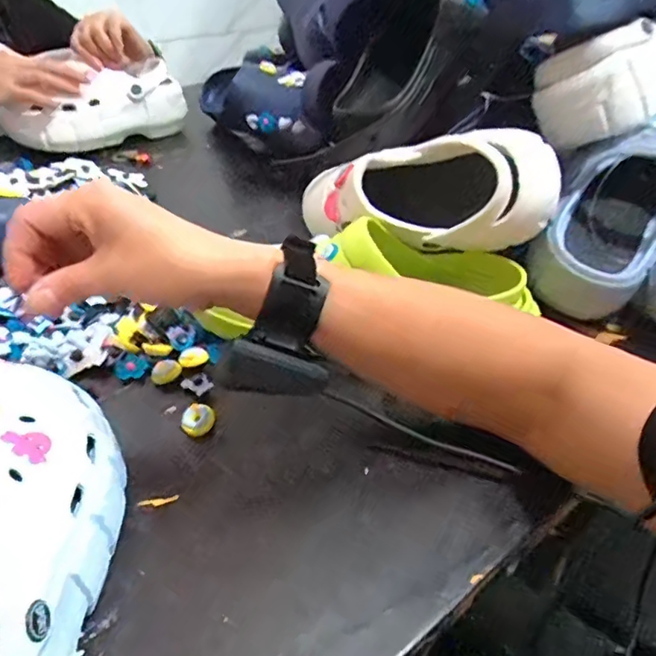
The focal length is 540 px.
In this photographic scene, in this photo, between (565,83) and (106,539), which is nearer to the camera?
(106,539)

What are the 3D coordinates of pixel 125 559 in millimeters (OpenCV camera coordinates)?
(-121, 138, 325)

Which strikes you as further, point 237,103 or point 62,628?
point 237,103

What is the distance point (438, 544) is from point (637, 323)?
1.042ft

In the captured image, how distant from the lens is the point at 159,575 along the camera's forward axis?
32.1cm

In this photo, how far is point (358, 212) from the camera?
487 millimetres

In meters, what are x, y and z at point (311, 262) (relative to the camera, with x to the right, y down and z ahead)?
(-0.011, -0.041, 0.341)

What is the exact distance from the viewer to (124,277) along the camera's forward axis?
0.32 meters

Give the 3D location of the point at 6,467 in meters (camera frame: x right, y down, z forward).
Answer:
(-0.156, 0.067, 0.264)

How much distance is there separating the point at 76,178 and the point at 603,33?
24.20 inches

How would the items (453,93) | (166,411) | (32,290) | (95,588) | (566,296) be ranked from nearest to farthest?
(95,588), (32,290), (166,411), (566,296), (453,93)

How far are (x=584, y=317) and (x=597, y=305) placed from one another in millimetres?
23

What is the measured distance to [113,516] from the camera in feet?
1.02

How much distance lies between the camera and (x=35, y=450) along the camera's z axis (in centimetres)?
27.9

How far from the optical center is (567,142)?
1.931 ft

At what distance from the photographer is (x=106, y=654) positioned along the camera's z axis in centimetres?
28.4

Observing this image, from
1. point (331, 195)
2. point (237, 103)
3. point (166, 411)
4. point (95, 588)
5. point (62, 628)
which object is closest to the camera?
point (62, 628)

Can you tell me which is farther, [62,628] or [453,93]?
[453,93]

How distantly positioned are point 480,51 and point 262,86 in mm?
315

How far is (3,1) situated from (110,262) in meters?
0.83

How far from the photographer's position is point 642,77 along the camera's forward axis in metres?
0.57

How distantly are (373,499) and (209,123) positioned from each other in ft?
2.35

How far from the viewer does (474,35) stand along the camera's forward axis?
580mm
